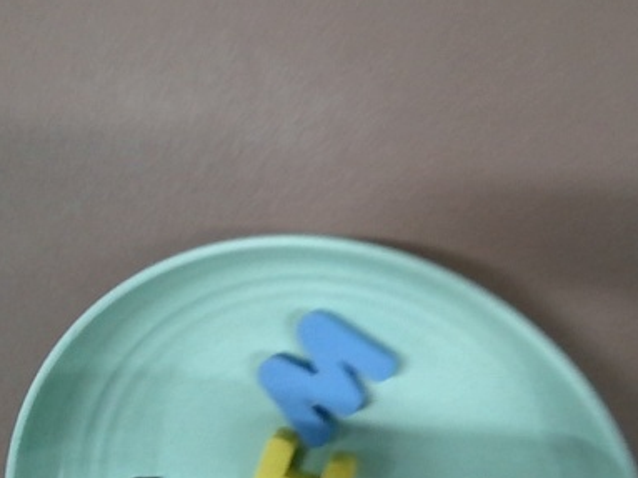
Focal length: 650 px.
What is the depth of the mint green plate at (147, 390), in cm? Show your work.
Real span ≈ 18.6 cm
Opposite edges: (10, 454), (627, 454)
Span in the image = 627 − 10 = 617 px
Depth = focal length × real span ÷ span in the image = 650 × 18.6 ÷ 617 = 19.6 cm
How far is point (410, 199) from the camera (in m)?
0.196
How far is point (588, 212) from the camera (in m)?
0.188
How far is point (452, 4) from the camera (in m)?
0.186
